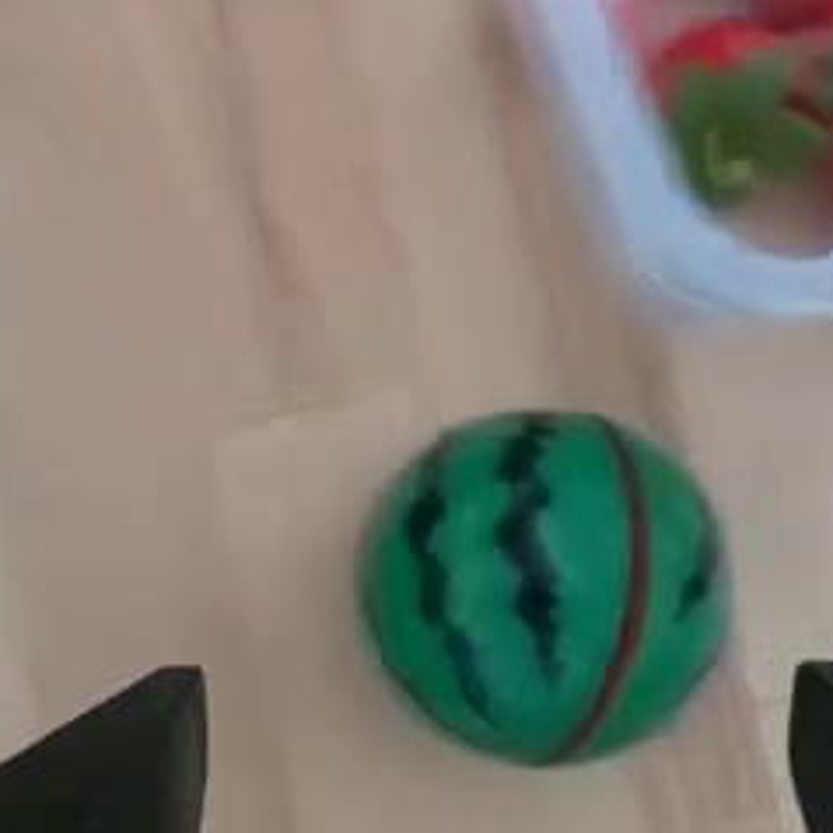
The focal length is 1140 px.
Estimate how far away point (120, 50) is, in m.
0.234
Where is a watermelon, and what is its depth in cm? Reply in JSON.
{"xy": [547, 586], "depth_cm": 16.8}
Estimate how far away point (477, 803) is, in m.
0.225
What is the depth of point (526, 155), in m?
0.231
